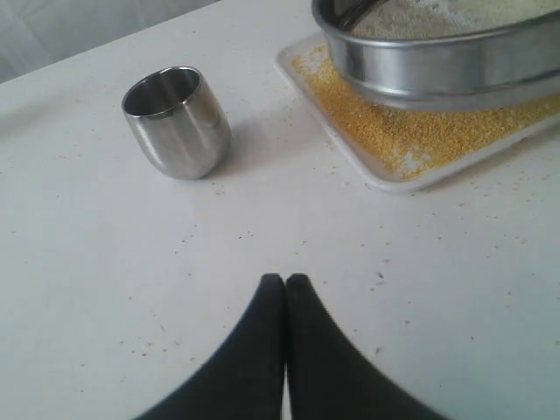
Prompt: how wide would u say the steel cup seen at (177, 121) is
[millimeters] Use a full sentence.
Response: Edge to edge, the steel cup seen at (177, 121) spans 70 mm.

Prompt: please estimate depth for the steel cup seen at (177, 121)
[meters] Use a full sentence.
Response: Along the camera's viewing axis, the steel cup seen at (177, 121) is 0.320 m out.

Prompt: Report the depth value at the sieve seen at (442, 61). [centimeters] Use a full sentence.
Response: The z-distance from the camera to the sieve seen at (442, 61) is 23.9 cm.

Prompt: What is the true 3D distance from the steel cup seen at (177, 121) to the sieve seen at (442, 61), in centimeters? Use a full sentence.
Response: distance from the steel cup seen at (177, 121) to the sieve seen at (442, 61) is roughly 18.5 cm

